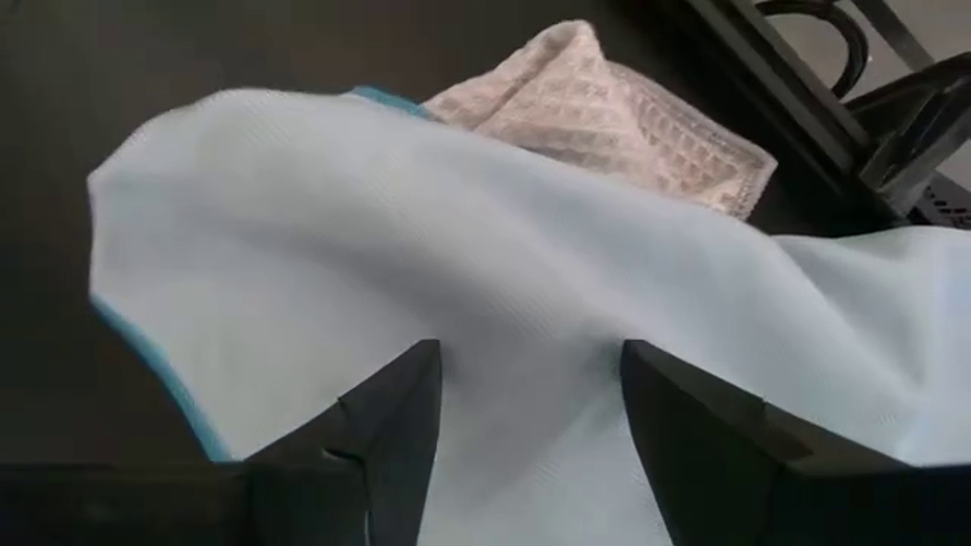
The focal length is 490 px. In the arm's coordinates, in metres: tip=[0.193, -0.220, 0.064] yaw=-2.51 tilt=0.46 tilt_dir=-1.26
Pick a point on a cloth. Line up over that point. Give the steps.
Cloth: at (562, 103)
Going straight down, the gripper lands at: (531, 357)
Error right in the picture ≈ 0.014 m
Error up in the picture ≈ 0.069 m
Picture right, in the arm's axes = (cos(yaw), sin(yaw)) = (cos(-2.51), sin(-2.51)) = (-0.807, -0.590)
Picture up, in the arm's axes = (-sin(yaw), cos(yaw)) = (0.590, -0.807)
Move = error right * picture right + error up * picture up = 0.014 * (-0.807, -0.590) + 0.069 * (0.590, -0.807) = (0.029, -0.064) m
Target = tip + move = (0.193, -0.220) + (0.029, -0.064) = (0.222, -0.284) m
Length of the move = sqrt(0.029^2 + (-0.064)^2) = 0.070 m
Lined up before the move (within 0.02 m)? 0.070 >= 0.02, so no
